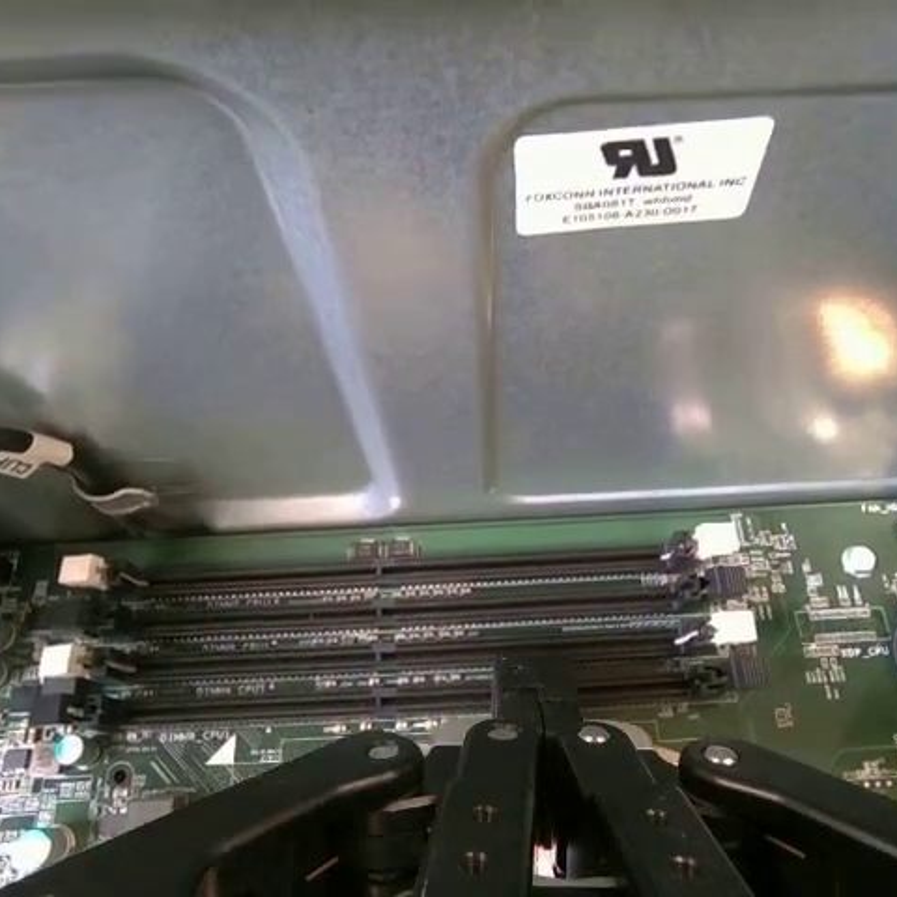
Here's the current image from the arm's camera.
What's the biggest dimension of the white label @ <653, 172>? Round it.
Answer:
3 centimetres
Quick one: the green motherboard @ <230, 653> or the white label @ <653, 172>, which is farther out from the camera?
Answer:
The green motherboard
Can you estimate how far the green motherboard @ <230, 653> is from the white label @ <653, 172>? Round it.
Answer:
14 centimetres
